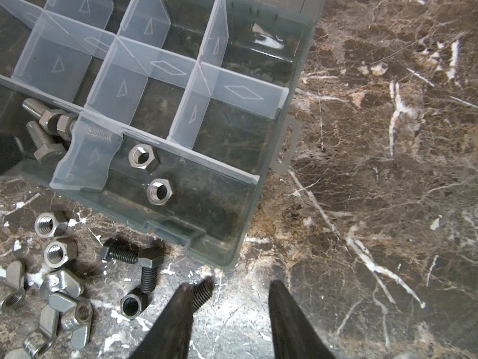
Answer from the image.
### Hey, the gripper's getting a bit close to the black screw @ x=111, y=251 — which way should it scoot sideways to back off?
Right

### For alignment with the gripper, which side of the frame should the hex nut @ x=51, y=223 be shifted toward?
Right

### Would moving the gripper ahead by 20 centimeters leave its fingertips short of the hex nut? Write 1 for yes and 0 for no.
0

